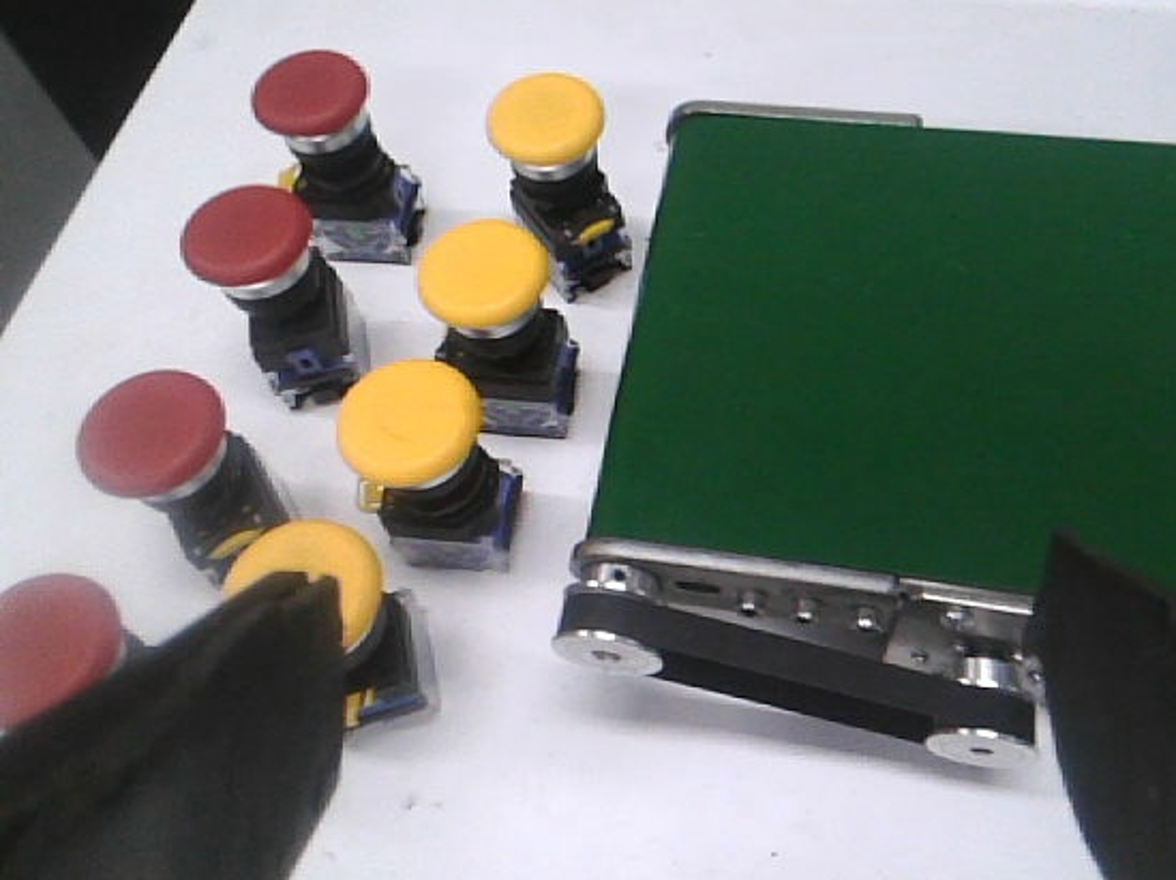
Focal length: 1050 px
<question>Suppose the camera faces due south. Is the yellow button located at (545, 120) on the east or west side of the red button located at (151, 440)?
A: east B: west</question>
<answer>B</answer>
<question>Would it be a mistake to describe the red button located at (151, 440) as being to the right of the yellow button located at (545, 120) in this photo?
A: yes B: no</question>
<answer>A</answer>
